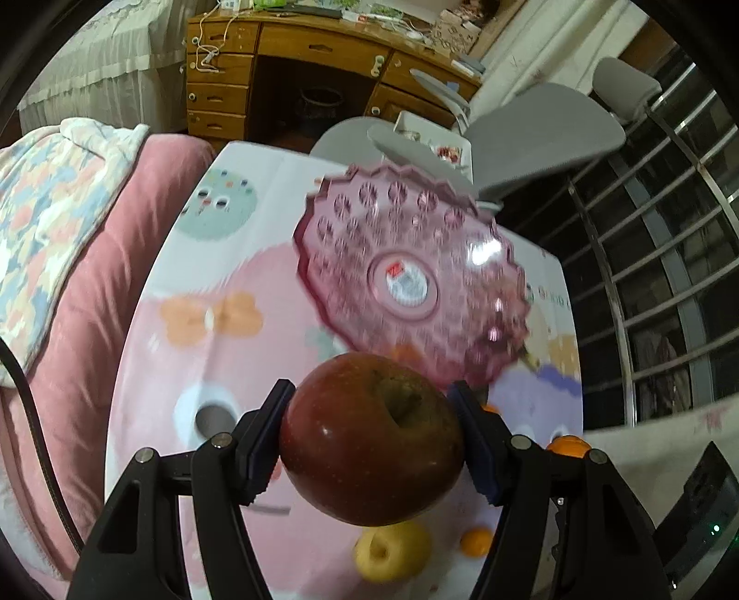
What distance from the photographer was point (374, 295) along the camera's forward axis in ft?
1.053

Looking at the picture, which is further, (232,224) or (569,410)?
(569,410)

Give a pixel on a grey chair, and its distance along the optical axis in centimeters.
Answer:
(545,134), 45.1 centimeters

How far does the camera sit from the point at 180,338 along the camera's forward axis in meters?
0.237

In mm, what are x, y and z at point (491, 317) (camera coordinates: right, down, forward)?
(148, 5, 321)

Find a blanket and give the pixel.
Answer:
[60, 259]

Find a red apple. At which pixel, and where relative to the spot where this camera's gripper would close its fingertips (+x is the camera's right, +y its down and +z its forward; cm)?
[372, 439], offset (0.1, -0.1, -5.9)

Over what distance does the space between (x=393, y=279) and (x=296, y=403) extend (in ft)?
0.879

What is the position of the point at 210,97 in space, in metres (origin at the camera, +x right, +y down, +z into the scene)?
(-0.688, -0.942, 0.823)

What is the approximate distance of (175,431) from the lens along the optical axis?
20.4cm

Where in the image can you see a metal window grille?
(656,259)

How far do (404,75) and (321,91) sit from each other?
656 mm

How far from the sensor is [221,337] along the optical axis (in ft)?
0.827

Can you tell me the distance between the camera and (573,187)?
0.623 metres

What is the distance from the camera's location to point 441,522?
24.9 centimetres

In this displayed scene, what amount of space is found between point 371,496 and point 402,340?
23.5 centimetres

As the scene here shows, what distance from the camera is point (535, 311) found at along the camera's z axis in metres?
0.417

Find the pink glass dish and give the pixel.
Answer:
[411,282]

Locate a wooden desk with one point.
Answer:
(296, 69)

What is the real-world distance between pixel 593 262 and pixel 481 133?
49.2 cm

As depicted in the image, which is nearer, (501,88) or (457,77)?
(501,88)

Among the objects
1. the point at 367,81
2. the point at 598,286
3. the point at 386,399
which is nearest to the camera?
the point at 386,399

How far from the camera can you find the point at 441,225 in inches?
14.36
